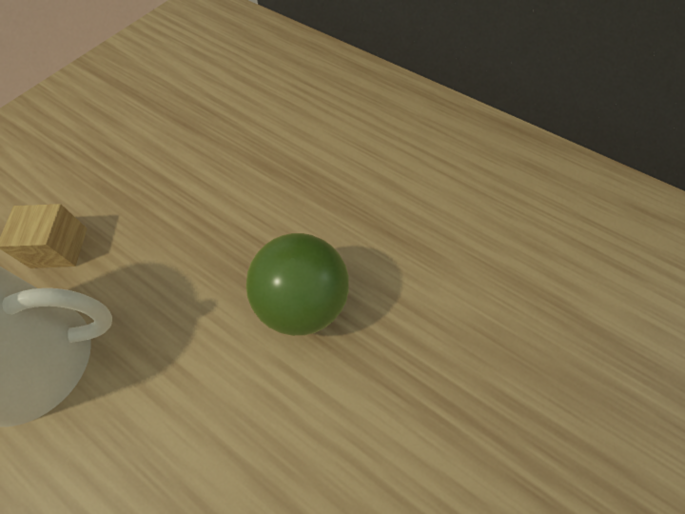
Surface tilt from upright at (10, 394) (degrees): 0
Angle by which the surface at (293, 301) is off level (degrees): 41
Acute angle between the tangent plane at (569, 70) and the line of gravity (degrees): 0
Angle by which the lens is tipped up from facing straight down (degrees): 28
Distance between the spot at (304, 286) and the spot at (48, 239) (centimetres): 19.9
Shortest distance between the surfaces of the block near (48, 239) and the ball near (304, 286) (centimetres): 15.0
